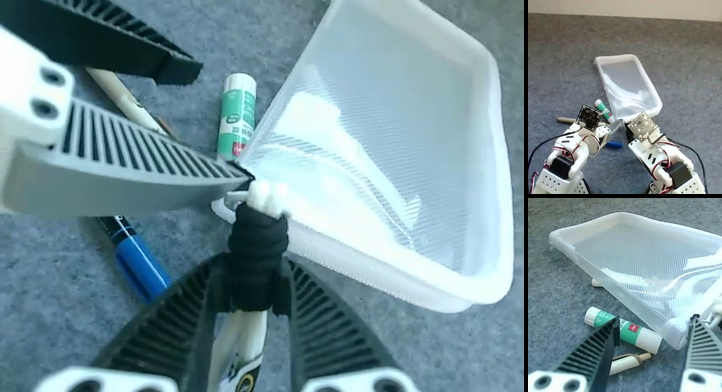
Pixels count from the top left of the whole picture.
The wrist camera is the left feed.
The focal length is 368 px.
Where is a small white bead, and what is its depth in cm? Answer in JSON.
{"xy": [263, 197], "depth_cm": 10.7}
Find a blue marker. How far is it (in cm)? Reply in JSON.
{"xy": [135, 261], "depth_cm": 16.9}
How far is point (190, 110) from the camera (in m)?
0.219
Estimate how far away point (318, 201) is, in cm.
19.5
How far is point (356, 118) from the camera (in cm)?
23.0
